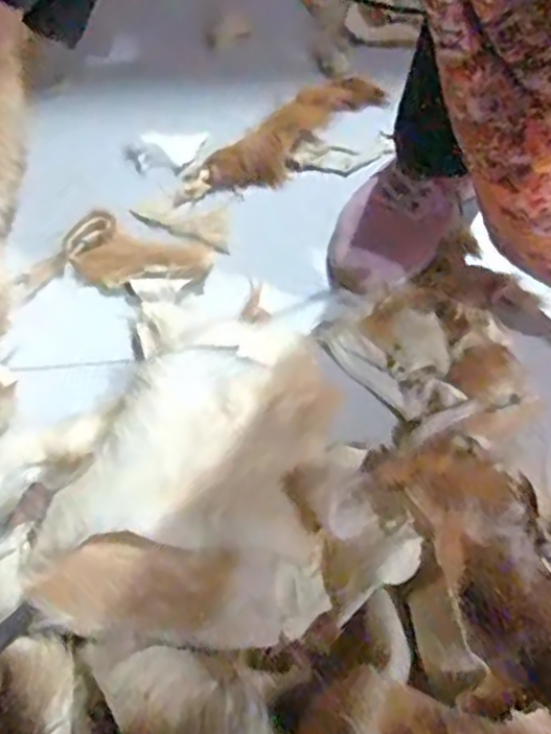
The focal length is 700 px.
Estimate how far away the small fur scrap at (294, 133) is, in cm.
72.6
